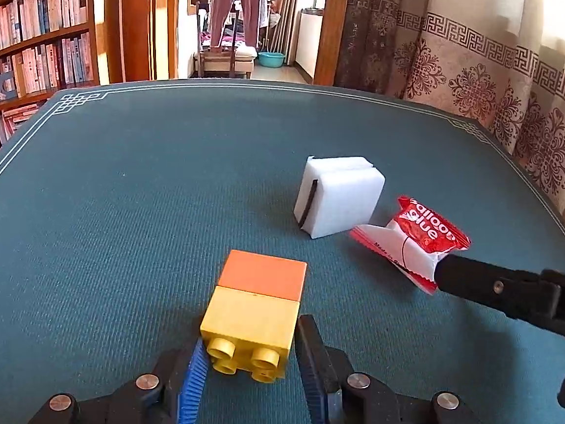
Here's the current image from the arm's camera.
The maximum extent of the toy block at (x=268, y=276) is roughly 0.03 meters.
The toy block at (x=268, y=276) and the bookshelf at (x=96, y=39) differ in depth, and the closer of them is the toy block.
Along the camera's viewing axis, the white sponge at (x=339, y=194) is 0.18 meters out.
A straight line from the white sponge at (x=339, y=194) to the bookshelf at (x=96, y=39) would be 1.12 meters long.
